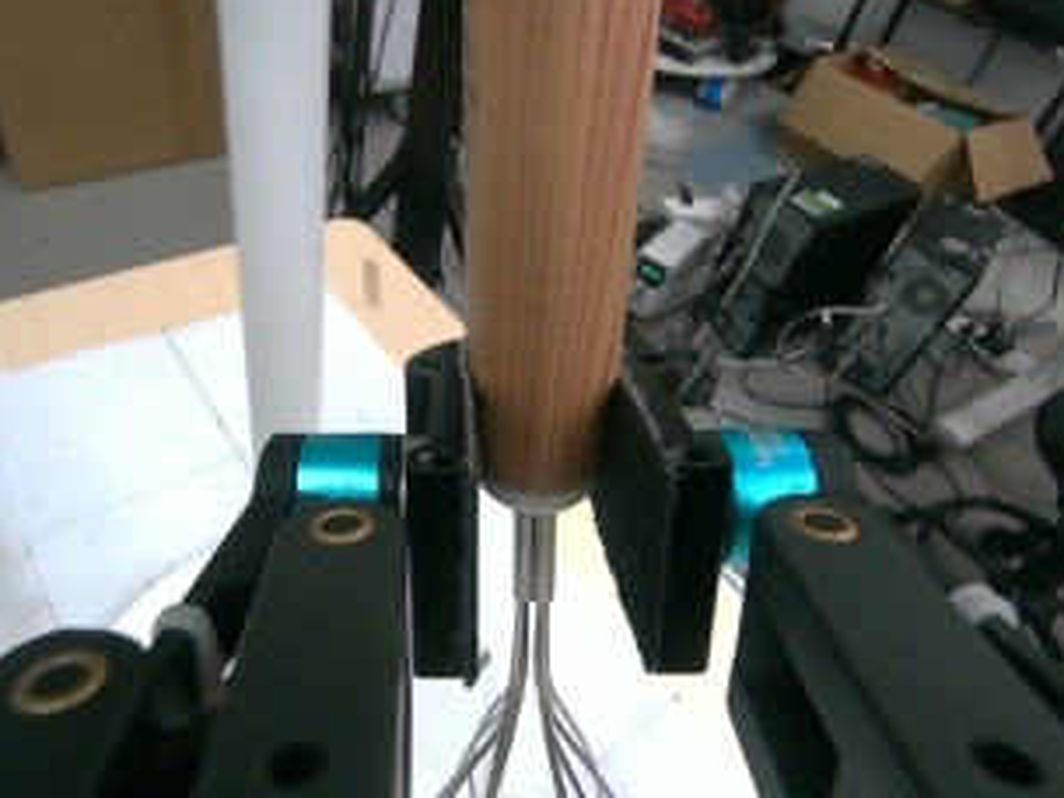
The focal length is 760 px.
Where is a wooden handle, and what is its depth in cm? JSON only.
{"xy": [561, 15], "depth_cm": 7.2}
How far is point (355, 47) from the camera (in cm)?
121.5
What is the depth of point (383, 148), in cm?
210.0
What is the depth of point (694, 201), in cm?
206.6
